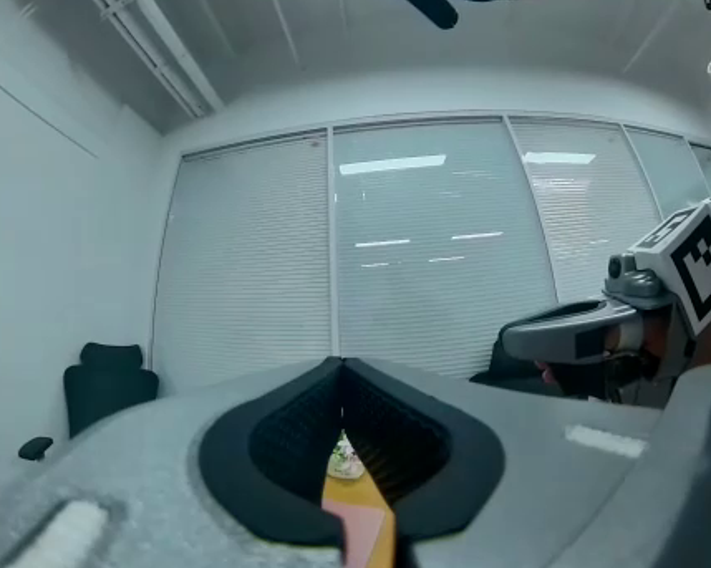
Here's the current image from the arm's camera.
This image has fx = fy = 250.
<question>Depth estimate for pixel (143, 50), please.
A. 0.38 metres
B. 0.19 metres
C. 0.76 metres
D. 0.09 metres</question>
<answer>C.</answer>
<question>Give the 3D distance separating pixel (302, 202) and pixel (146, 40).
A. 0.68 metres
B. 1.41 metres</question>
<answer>B.</answer>
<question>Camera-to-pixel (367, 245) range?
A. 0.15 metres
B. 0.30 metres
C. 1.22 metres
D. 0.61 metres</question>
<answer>C.</answer>
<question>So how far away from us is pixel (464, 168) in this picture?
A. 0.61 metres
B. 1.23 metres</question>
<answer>B.</answer>
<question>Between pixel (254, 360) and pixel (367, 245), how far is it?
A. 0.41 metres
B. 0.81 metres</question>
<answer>B.</answer>
